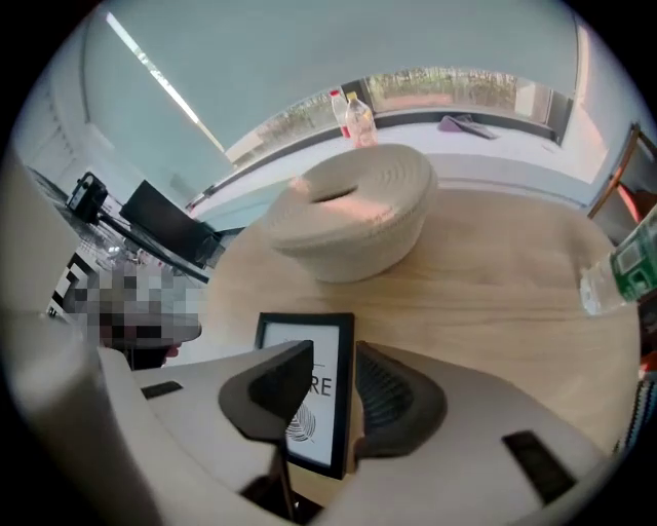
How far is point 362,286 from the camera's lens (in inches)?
7.65

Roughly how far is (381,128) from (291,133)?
557 millimetres

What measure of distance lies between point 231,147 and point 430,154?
4.125 feet

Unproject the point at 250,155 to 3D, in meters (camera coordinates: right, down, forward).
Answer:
(-0.606, -0.827, 0.981)

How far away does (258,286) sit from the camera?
271mm

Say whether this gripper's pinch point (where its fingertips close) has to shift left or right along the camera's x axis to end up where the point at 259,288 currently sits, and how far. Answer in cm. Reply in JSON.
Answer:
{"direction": "left", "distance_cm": 12.2}

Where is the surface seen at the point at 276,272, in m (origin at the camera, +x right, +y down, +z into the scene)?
(-0.094, 0.017, 0.267)

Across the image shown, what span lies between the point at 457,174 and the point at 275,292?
0.634 metres

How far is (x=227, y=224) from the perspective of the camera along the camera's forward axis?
49.36 inches

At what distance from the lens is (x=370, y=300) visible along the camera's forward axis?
0.182 metres

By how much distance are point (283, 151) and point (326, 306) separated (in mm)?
1089

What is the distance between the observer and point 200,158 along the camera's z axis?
3.171 feet

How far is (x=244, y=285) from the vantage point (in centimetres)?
29.0

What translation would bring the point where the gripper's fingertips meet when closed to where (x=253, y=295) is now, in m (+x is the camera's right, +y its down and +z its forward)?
(-0.134, 0.006, 0.159)

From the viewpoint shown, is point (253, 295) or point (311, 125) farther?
point (311, 125)

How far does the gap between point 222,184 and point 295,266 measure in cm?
171.3

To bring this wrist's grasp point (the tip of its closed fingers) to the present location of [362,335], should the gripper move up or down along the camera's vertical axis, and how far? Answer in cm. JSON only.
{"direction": "down", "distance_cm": 2.9}

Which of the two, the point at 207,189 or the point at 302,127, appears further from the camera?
the point at 207,189

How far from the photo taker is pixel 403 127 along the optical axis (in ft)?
1.765

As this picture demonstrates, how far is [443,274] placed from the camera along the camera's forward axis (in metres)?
0.157

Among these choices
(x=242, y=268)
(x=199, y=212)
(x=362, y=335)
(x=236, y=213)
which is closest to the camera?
(x=362, y=335)

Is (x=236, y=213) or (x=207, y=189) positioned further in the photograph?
(x=207, y=189)

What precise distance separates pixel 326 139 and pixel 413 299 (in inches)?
37.26

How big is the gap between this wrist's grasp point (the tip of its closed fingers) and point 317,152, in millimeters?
830

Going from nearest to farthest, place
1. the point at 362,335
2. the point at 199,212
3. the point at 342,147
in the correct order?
1. the point at 362,335
2. the point at 342,147
3. the point at 199,212

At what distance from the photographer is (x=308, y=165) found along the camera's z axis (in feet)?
2.044

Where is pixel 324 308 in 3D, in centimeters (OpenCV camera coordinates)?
(-0.6, 6.0, 19.9)
